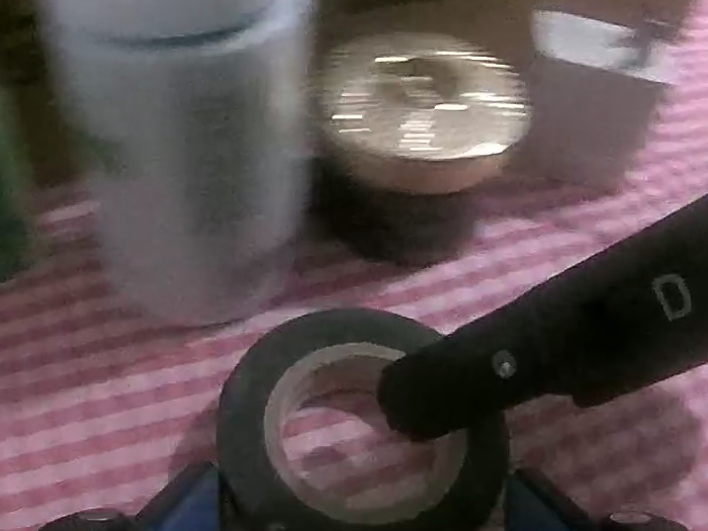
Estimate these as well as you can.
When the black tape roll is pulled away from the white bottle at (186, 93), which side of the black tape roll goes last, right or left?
Left.

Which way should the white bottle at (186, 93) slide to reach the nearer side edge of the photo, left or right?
Left.

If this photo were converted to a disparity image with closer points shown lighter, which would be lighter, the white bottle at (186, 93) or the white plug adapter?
The white bottle.

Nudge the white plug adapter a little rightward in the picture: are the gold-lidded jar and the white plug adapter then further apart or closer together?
Further apart.

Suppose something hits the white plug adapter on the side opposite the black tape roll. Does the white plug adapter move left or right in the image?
Left.

